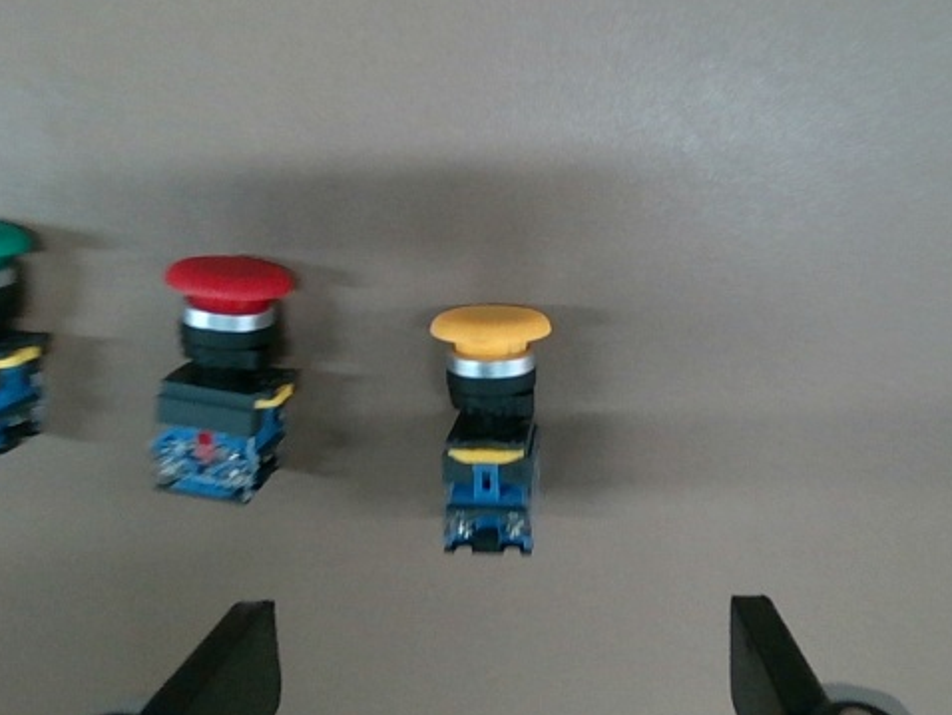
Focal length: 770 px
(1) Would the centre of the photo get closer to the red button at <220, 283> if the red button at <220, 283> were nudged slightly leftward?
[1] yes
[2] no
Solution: [2] no
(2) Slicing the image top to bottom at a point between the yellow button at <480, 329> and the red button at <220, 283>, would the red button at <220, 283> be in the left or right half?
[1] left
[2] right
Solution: [1] left
